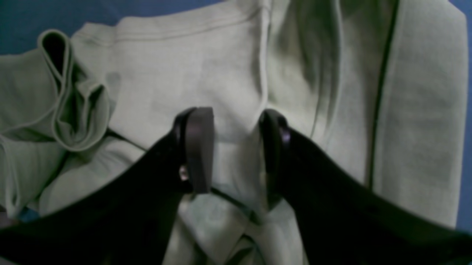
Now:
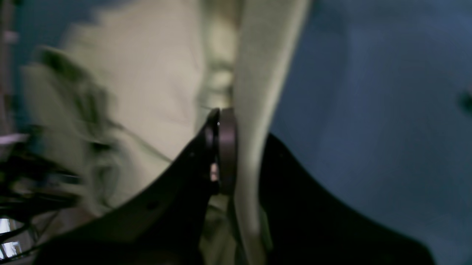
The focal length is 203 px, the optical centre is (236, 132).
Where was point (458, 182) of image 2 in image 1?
out of view
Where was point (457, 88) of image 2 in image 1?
out of view
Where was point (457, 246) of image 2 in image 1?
out of view
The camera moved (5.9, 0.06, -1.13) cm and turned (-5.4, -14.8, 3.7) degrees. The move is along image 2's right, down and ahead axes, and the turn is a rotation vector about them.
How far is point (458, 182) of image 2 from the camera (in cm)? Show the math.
In image 1: out of view, so can't triangulate
Depth by eye ≈ 7.4 cm
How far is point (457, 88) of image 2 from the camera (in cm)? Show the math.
In image 1: out of view, so can't triangulate
Depth by eye ≈ 7.1 cm
